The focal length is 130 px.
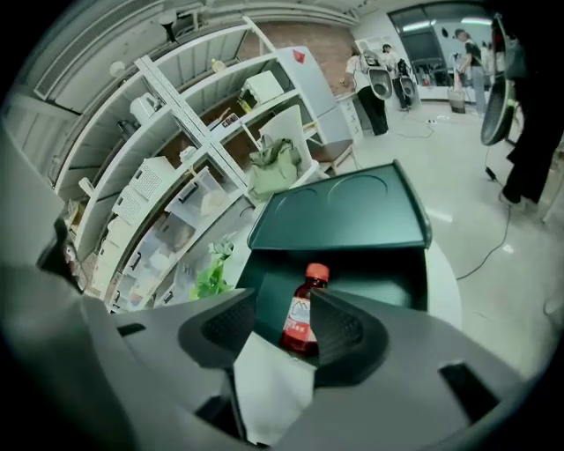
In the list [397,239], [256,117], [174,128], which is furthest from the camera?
[256,117]

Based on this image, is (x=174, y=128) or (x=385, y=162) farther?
(x=385, y=162)

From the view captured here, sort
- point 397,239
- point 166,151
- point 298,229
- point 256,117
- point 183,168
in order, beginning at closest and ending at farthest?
point 397,239 < point 298,229 < point 183,168 < point 166,151 < point 256,117

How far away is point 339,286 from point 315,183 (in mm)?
179

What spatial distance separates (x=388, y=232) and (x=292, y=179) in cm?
72.5

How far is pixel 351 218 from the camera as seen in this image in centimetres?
15.6

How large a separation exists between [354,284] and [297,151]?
2.532 feet

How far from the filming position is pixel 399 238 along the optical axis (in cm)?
10.6

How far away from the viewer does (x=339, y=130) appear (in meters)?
1.398

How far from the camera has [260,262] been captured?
0.784ft

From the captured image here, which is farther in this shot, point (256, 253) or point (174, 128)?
point (174, 128)

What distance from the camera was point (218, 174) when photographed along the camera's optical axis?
142.4cm

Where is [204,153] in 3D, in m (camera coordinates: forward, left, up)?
(0.794, 0.551, 0.488)

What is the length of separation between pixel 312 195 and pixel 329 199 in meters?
0.036

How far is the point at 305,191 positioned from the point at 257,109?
1063mm

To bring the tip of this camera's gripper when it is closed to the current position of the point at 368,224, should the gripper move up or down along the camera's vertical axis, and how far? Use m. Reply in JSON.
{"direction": "up", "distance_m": 0.052}

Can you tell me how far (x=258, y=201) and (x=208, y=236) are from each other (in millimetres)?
1072

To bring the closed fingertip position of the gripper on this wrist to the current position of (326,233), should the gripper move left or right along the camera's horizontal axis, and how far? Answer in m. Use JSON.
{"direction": "right", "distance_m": 0.062}

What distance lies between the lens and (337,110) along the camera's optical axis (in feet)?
4.177

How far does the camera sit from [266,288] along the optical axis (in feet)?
0.761

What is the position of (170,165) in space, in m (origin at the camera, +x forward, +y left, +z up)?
(0.891, 0.964, 0.499)

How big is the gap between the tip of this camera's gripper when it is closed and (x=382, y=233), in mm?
120

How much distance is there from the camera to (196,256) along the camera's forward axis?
153.0 cm

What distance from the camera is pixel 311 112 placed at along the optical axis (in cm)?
106.1

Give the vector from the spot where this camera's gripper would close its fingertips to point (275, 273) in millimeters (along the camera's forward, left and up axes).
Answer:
(137, 7, -43)

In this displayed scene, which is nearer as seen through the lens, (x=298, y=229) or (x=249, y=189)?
(x=298, y=229)

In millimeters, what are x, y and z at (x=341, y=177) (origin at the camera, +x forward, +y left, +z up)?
(209, -100, 78)
